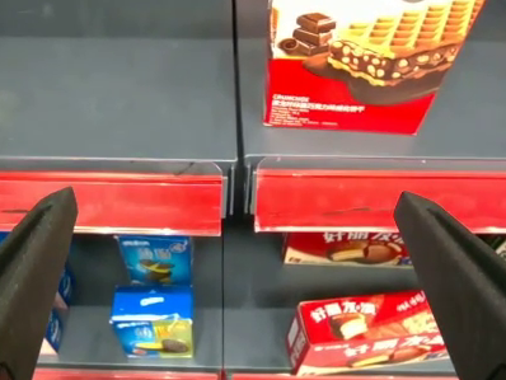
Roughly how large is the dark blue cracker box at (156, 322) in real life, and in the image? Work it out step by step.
Actual size: about 9.8 cm
Edge pixels: (111, 322), (192, 322)
Size in the image = 192 - 111 = 81 px
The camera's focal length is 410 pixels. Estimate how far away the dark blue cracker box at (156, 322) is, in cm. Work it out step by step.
Distance from the camera = focal length * actual size / size in the image = 410 * 9.8 / 81 = 49.6 cm
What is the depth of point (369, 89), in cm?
23.6
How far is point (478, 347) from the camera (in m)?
0.087
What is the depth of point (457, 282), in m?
0.095
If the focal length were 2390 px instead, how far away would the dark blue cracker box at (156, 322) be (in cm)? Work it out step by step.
Distance from the camera = focal length * actual size / size in the image = 2390 * 9.8 / 81 = 289.2 cm
